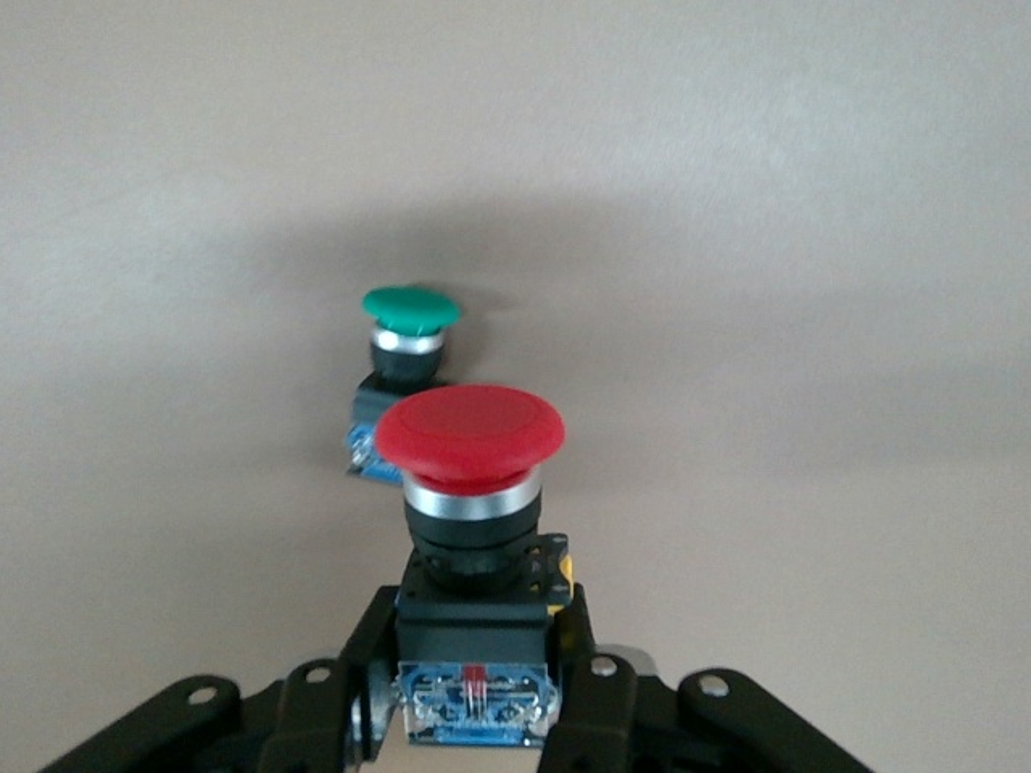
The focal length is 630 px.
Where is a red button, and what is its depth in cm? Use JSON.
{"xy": [467, 438], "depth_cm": 12.6}
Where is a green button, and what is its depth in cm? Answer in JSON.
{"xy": [403, 310], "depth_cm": 23.8}
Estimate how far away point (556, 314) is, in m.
0.259
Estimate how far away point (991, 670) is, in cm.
28.6
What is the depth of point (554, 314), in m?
0.259
